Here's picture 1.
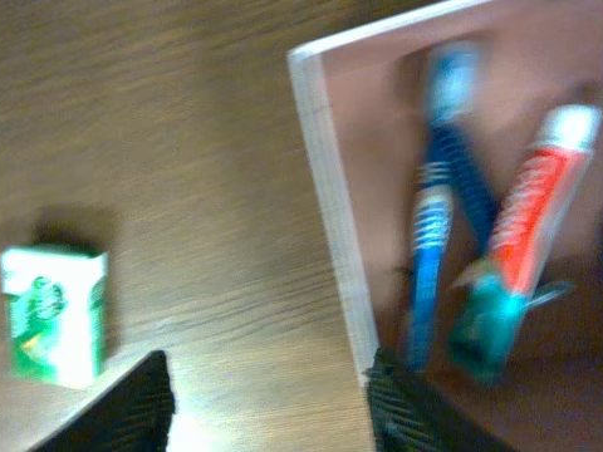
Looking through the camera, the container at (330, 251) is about 9.8 inches away.
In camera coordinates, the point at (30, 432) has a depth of 11.5 inches.
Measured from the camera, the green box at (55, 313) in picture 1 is 9.3 inches away.
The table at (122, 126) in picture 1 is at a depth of 9.5 inches.
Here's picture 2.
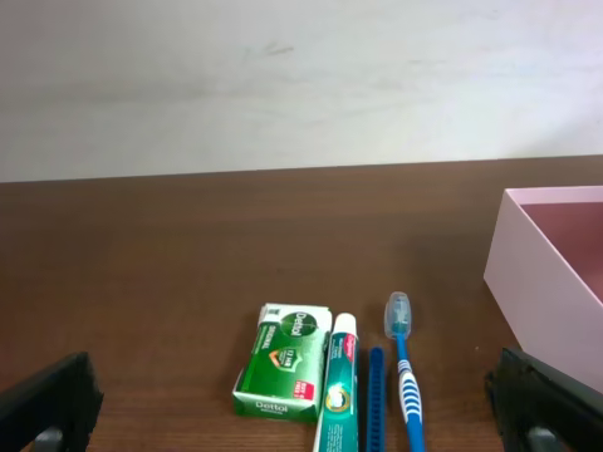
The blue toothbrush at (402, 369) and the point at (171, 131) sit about 18.9 inches from each other.
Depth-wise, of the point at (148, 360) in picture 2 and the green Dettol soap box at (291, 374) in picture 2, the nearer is the green Dettol soap box at (291, 374) in picture 2.
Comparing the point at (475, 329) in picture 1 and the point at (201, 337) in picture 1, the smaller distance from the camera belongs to the point at (475, 329) in picture 1.
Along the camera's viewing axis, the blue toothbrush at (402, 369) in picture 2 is 11.3 inches out.
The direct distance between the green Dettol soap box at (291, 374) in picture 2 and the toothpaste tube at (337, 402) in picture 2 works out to 1.4 inches.
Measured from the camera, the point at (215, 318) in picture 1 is 10.4 inches away.
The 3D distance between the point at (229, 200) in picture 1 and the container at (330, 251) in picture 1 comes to 2.7 inches.
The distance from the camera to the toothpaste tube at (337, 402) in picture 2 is 10.3 inches.
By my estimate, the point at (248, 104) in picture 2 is 23.0 inches from the camera.
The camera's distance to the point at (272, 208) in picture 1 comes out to 9.7 inches.
